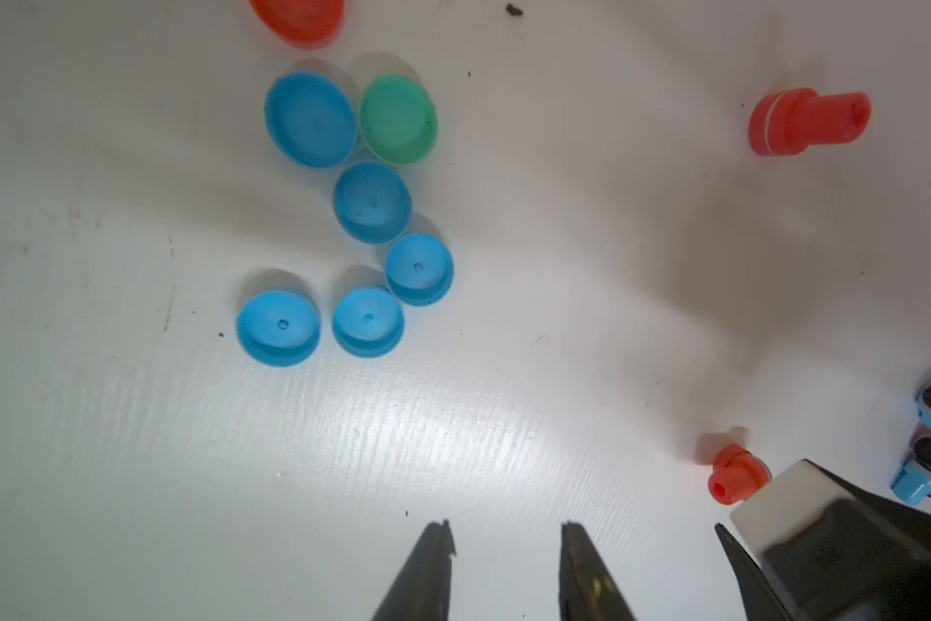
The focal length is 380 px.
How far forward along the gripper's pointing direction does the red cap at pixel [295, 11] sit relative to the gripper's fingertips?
0.079m
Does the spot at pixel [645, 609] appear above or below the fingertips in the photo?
below
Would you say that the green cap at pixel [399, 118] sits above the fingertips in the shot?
yes
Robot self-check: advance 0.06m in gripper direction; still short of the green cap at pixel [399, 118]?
yes
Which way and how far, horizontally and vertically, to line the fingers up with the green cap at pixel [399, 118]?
0.036m to the left, 0.088m up
